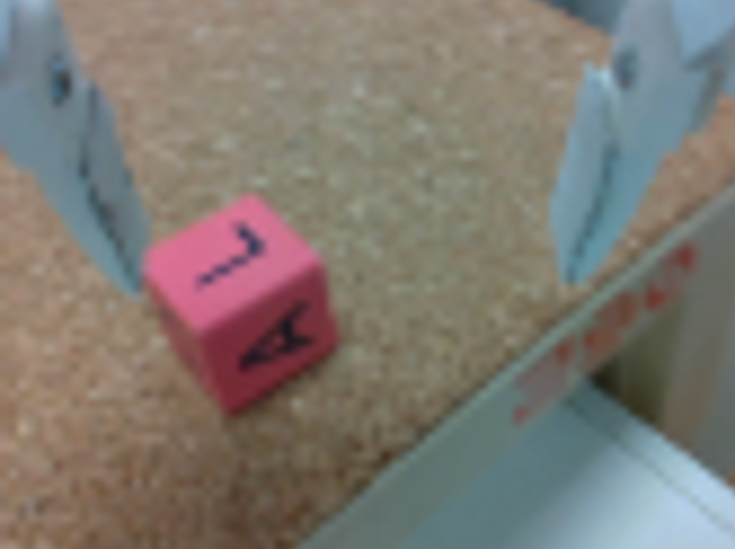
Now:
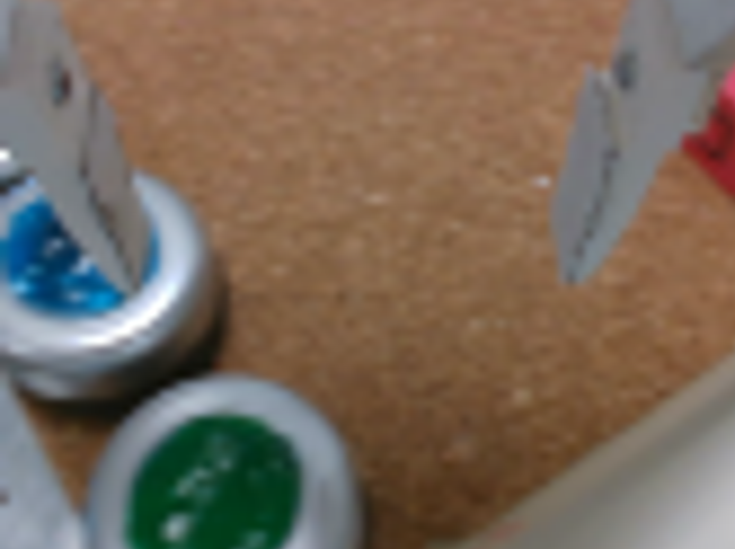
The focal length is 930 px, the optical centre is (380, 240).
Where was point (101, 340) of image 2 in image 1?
out of view
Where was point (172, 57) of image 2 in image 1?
out of view
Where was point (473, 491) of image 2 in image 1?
out of view
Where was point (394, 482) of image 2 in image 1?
out of view
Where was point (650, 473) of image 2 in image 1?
out of view
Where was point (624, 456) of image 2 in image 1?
out of view
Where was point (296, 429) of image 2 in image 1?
out of view
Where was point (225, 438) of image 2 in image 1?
out of view
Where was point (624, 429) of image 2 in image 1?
out of view
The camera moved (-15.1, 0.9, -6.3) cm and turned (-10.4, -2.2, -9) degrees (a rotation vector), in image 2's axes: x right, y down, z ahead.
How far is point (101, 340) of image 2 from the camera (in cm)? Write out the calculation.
Match in image 1: out of view, so can't triangulate
Depth by eye ≈ 24.6 cm
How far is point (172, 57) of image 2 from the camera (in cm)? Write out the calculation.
Match in image 1: out of view, so can't triangulate
Depth by eye ≈ 34.8 cm
